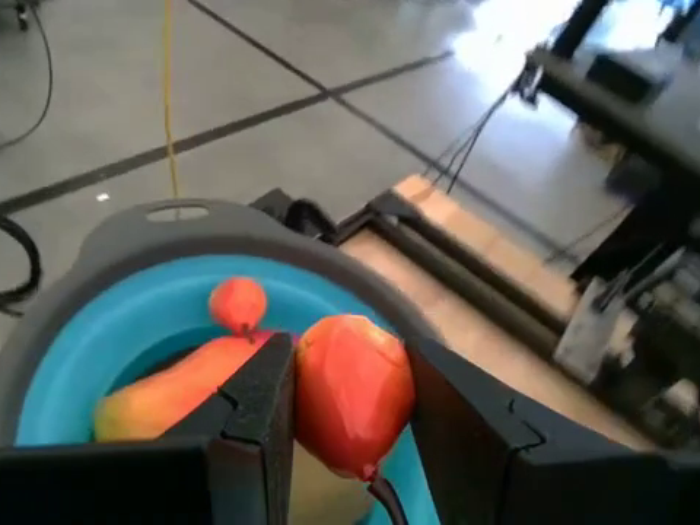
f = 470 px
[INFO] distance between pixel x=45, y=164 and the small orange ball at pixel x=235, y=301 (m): 1.83
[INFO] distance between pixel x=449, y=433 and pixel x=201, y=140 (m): 2.12
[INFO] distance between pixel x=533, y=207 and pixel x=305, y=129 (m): 1.20
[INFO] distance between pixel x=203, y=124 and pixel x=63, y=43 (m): 0.90
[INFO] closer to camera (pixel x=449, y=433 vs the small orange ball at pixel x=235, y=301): pixel x=449, y=433
